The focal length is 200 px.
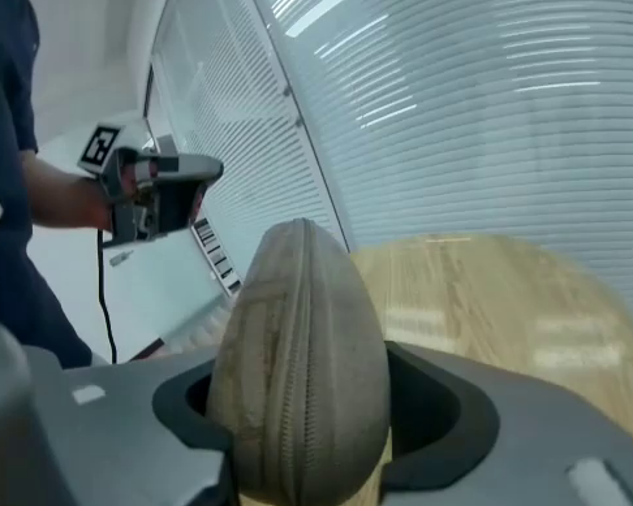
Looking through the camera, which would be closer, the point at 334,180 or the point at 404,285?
the point at 404,285

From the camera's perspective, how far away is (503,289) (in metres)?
0.255

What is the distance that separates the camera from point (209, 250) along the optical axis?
2351mm

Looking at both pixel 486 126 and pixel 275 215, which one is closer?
pixel 486 126

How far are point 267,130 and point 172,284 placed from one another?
224.5cm

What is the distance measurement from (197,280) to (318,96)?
245.6cm

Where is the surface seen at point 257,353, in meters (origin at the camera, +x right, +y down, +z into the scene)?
(-0.022, 0.037, 0.067)

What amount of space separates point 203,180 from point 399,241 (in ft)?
1.530

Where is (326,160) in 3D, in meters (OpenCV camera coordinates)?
(0.027, -0.263, 0.526)

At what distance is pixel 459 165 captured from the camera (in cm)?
32.4

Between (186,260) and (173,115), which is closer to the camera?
(173,115)

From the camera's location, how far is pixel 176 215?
0.224m

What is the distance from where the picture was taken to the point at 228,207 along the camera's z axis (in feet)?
3.537

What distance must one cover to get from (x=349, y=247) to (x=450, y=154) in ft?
1.284

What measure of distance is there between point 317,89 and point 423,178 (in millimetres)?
360

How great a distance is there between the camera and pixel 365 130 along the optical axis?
41.5 cm

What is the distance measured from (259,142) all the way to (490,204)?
0.725 meters

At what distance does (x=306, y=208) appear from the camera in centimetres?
66.7

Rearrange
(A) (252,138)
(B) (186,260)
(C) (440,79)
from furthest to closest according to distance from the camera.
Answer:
(B) (186,260) > (A) (252,138) > (C) (440,79)

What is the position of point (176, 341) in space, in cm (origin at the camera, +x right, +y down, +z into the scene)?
(-164.1, 104.6, 193.4)

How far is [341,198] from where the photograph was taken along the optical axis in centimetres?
55.8

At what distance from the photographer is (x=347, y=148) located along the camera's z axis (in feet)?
1.541

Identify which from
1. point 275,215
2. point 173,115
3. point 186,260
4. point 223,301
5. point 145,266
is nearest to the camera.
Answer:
point 275,215
